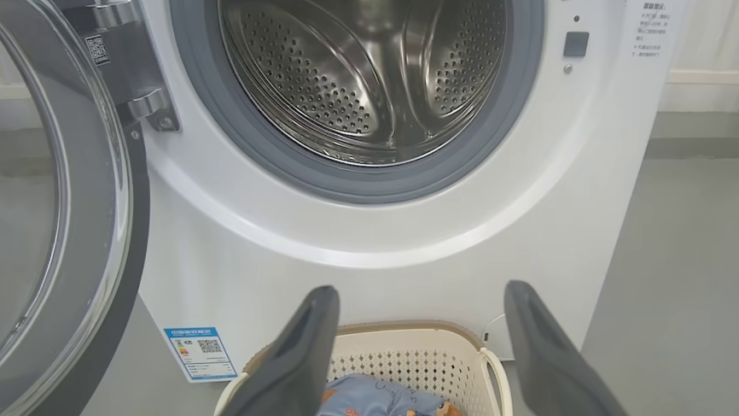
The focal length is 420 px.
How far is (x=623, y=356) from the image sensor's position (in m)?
0.601

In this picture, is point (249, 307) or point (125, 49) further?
point (249, 307)

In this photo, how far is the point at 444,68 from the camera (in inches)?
17.07

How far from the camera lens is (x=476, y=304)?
21.09 inches

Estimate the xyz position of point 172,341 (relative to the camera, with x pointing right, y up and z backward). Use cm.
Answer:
(-25.5, -17.5, -58.7)

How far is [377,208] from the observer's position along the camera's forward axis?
19.23 inches

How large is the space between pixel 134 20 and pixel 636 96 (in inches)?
18.08

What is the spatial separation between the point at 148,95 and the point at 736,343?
33.99 inches

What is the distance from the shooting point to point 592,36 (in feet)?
1.238

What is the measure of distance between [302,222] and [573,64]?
1.091 feet

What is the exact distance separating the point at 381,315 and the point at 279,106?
28.1 centimetres

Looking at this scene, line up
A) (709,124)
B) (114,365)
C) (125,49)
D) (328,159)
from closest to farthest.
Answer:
1. (125,49)
2. (328,159)
3. (114,365)
4. (709,124)

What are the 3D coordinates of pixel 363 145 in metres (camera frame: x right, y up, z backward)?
(-0.005, 0.068, -0.473)

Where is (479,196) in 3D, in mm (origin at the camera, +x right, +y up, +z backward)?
(126, 12, -477)

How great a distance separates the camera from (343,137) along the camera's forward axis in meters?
0.476

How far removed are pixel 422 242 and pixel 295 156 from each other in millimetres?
177

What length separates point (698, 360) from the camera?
22.66 inches

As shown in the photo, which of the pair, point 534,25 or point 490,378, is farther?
point 490,378

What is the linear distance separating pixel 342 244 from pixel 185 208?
0.557 feet

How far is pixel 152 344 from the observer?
2.350ft

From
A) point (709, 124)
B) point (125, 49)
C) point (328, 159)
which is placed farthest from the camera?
point (709, 124)

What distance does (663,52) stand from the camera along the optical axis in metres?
0.370
